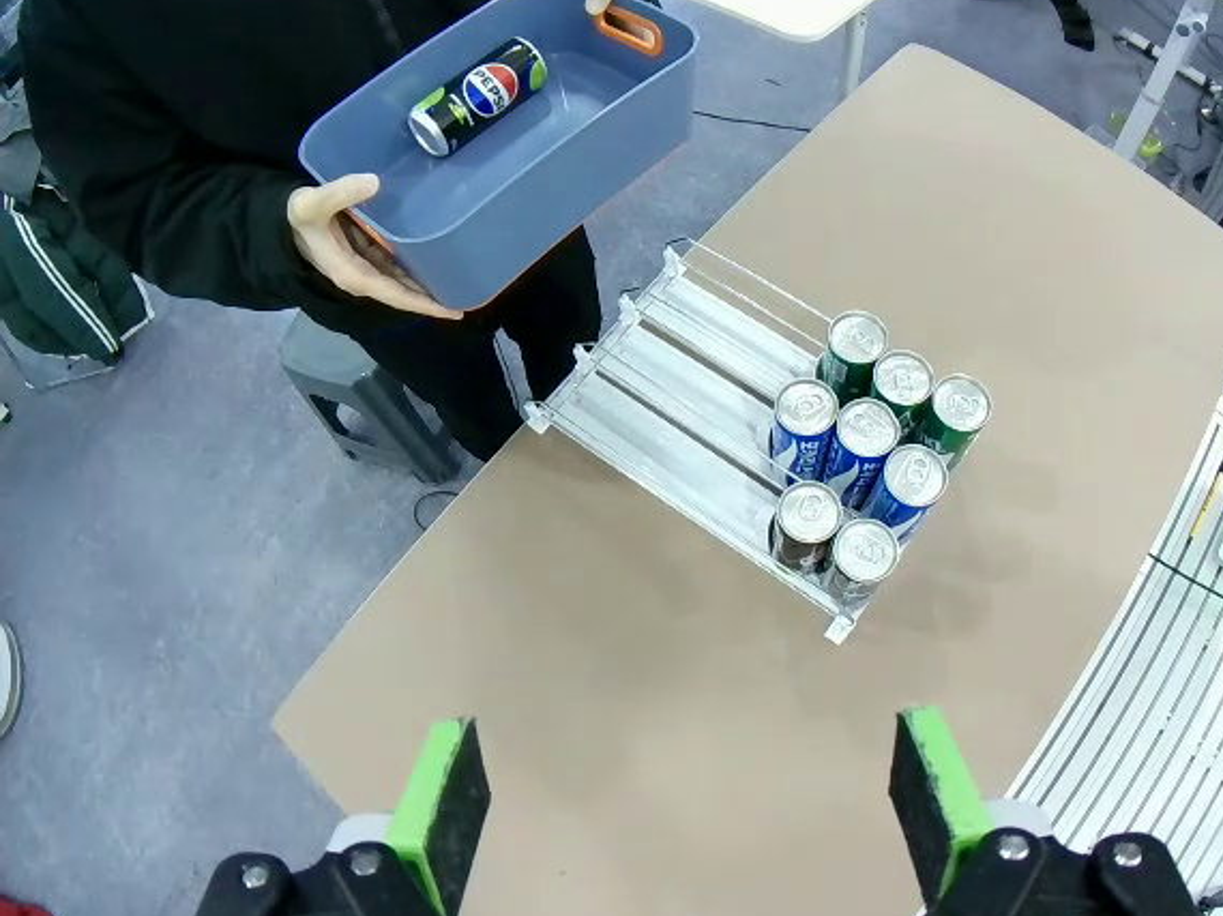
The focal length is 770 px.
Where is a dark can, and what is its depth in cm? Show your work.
Location: (807, 520)
Opposite edges: (774, 515), (833, 536)
Size in pixels = √((833 - 774)² + (536 - 515)²) = 63 px
Physical size ≈ 4.9 cm
Depth = focal length × physical size / size in pixels = 770 × 4.9 / 63 = 59.9 cm
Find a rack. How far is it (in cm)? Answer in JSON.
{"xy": [670, 397], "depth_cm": 77.4}
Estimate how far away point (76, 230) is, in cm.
149.5
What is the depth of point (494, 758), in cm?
66.8
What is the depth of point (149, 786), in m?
1.480
